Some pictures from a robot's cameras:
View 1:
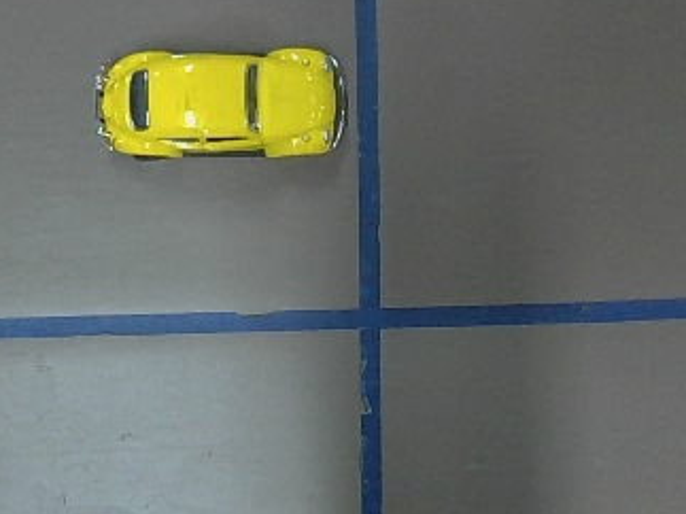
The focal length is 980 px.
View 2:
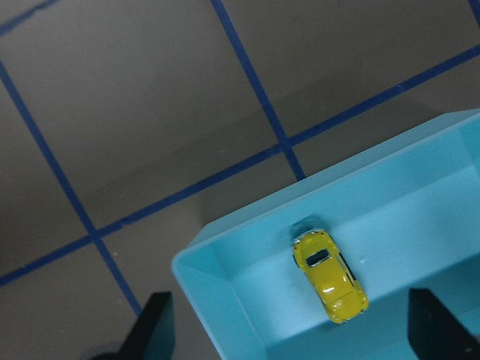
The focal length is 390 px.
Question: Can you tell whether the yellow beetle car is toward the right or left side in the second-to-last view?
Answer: Left.

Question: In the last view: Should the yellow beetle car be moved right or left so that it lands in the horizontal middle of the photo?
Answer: Left.

